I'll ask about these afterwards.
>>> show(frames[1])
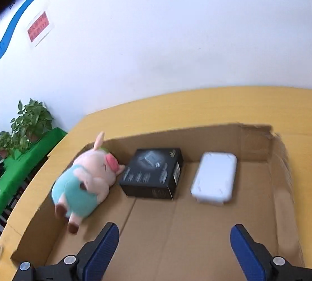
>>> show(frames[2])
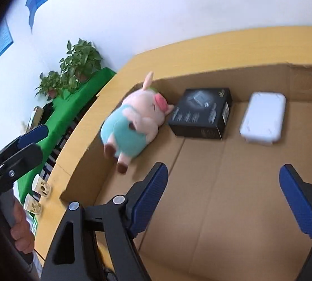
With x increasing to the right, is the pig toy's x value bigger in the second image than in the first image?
yes
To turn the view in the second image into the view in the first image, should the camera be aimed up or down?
up
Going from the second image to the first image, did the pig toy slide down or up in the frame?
down
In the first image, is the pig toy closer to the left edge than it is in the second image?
yes
